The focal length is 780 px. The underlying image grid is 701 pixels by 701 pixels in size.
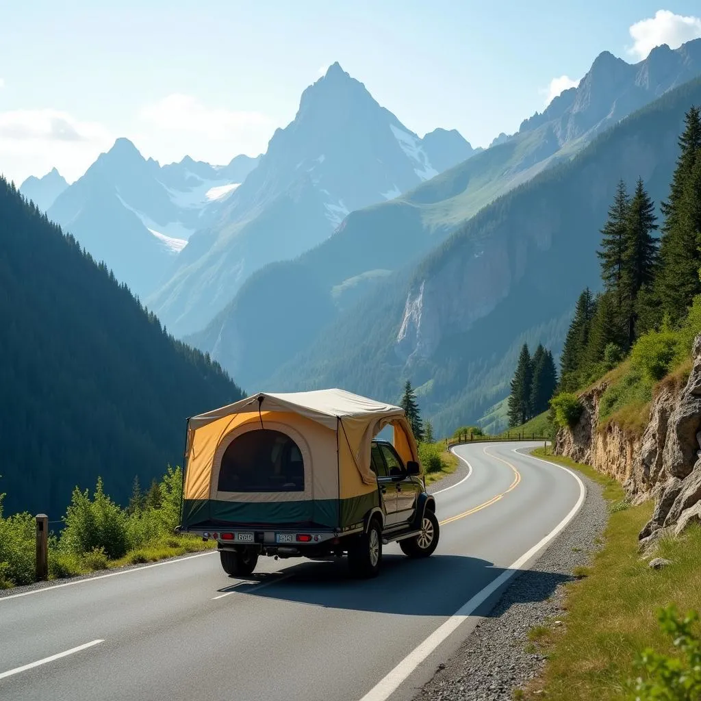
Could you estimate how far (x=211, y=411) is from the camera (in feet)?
40.0

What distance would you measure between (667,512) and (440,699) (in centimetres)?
819

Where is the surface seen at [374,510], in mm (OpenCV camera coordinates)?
(390, 2564, 12430)

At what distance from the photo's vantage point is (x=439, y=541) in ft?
55.9

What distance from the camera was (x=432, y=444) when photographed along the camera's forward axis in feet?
253

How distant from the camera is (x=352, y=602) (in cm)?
1048

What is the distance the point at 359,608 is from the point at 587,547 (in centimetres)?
710

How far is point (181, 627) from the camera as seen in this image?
8992 mm

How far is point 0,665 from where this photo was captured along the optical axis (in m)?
7.34

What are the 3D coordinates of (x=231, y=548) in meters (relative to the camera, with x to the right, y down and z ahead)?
(-1.91, 3.17, 12.41)

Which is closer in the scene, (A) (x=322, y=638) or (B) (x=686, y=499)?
(A) (x=322, y=638)

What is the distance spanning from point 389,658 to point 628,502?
16.9 meters

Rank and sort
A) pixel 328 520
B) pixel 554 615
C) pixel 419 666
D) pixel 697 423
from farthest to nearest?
pixel 697 423 → pixel 328 520 → pixel 554 615 → pixel 419 666

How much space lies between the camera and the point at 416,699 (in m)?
6.42

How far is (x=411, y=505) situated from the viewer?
14.3 m

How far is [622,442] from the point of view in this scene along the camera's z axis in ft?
109

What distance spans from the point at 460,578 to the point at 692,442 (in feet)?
18.1

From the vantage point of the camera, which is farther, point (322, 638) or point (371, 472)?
point (371, 472)

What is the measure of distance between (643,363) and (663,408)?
8816 millimetres

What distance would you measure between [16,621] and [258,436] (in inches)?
179

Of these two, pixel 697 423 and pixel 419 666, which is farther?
pixel 697 423

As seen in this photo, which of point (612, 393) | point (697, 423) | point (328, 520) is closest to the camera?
point (328, 520)

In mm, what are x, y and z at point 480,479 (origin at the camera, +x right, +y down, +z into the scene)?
(6538, 6504, 39062)
